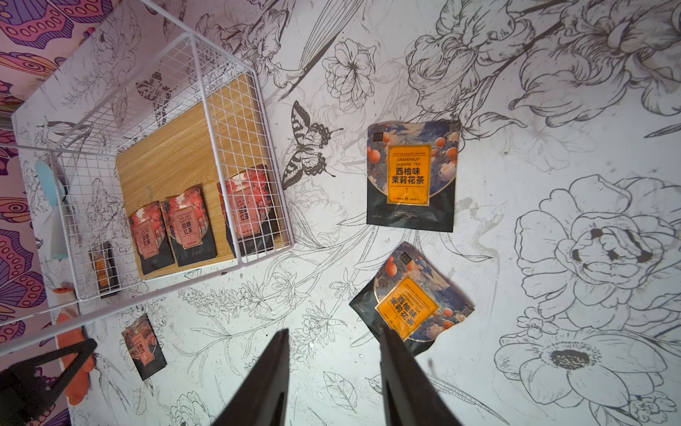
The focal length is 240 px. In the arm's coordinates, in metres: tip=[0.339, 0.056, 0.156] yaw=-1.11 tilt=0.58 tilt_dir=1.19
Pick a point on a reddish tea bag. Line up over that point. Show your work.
Reddish tea bag: pixel (147, 227)
Where the gripper would land: (396, 260)
Error right in the image ≈ -0.357 m
Error up in the image ≈ 0.013 m
Image right, in the arm's axes = (cos(yaw), sin(yaw)) = (cos(-1.11), sin(-1.11)) = (0.445, -0.896)
Image up, in the arm's axes = (-sin(yaw), cos(yaw)) = (0.896, 0.445)
Move = error right · image right + error up · image up = -0.357 · (0.445, -0.896) + 0.013 · (0.896, 0.445) = (-0.147, 0.326) m
Goal = tip + move = (0.339, 0.056) + (-0.147, 0.326) = (0.192, 0.382) m
Distance to move = √((-0.147)² + 0.326²) = 0.358 m
Lined up to begin with (within 0.02 m)? 0.358 ≥ 0.02, so no
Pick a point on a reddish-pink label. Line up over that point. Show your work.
Reddish-pink label: pixel (188, 233)
Where the gripper would land: (396, 260)
Error right in the image ≈ -0.272 m
Error up in the image ≈ 0.010 m
Image right, in the arm's axes = (cos(yaw), sin(yaw)) = (cos(-1.11), sin(-1.11)) = (0.445, -0.896)
Image up, in the arm's axes = (-sin(yaw), cos(yaw)) = (0.896, 0.445)
Move = error right · image right + error up · image up = -0.272 · (0.445, -0.896) + 0.010 · (0.896, 0.445) = (-0.112, 0.248) m
Goal = tip + move = (0.339, 0.056) + (-0.112, 0.248) = (0.227, 0.304) m
Distance to move = √((-0.112)² + 0.248²) = 0.272 m
Lined up to begin with (within 0.02 m)? 0.272 ≥ 0.02, so no
